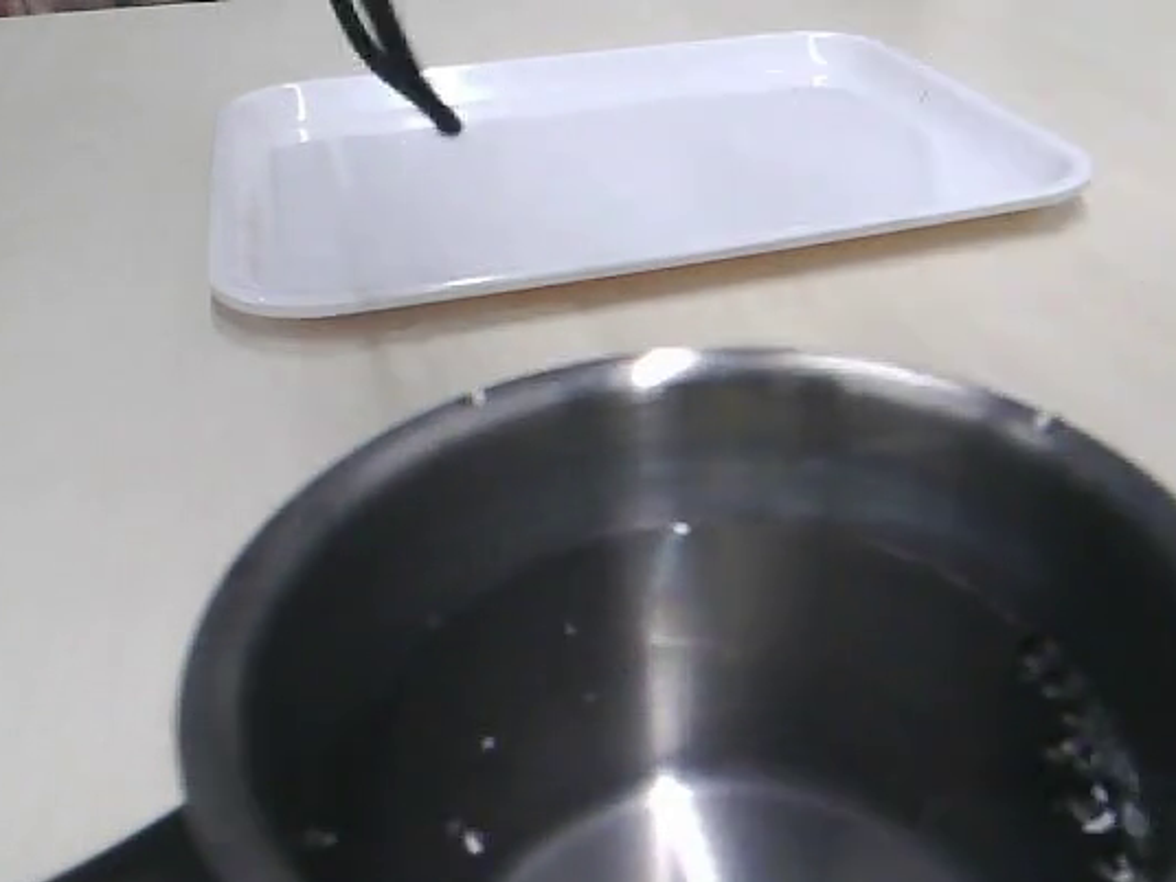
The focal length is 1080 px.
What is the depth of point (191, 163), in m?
0.376
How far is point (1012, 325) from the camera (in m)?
0.282
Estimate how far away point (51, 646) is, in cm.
18.8
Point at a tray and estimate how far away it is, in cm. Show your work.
Pixel: (639, 159)
Edge pixels: (212, 210), (1021, 120)
Span in pixels = sqrt((1021 - 212)^2 + (210 - 120)^2) = 814 px
Real span ≈ 26.3 cm
Distance = focal length * real span / span in pixels = 1080 * 26.3 / 814 = 34.9 cm
